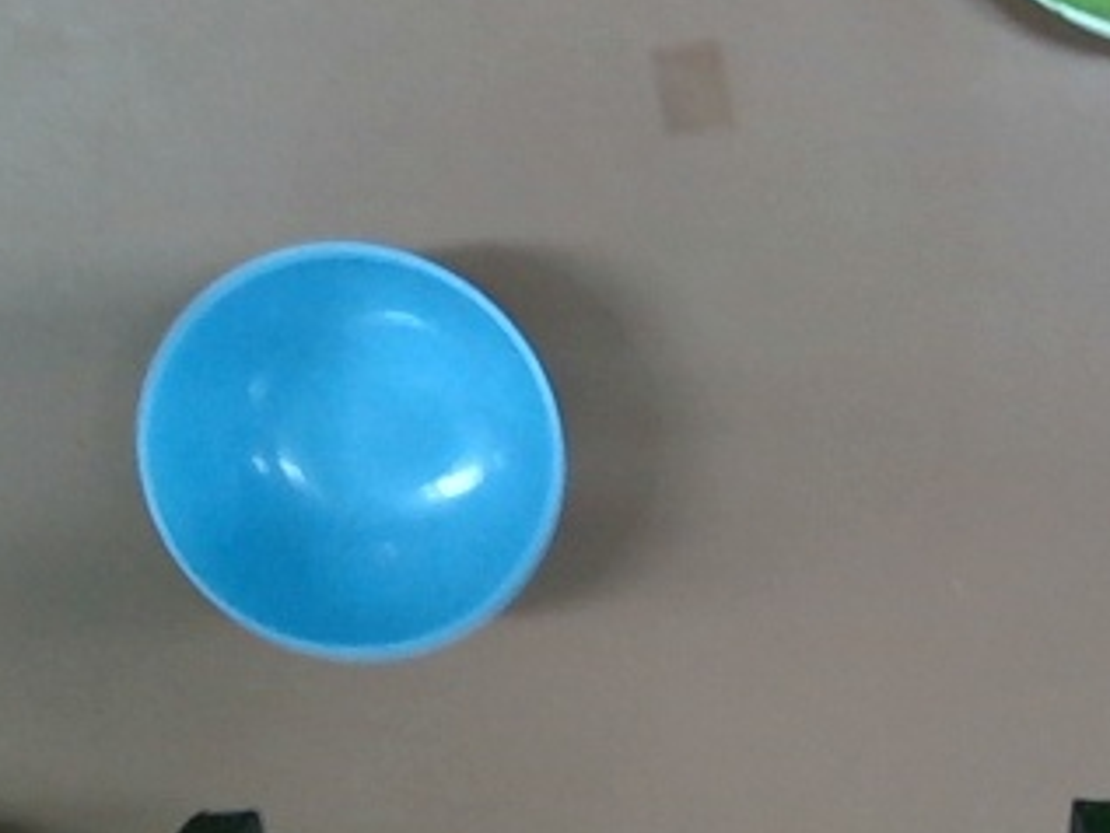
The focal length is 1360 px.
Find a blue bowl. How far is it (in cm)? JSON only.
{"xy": [348, 428], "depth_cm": 47.1}
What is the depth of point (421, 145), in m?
0.47
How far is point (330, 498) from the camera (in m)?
0.47
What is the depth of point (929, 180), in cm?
47.1
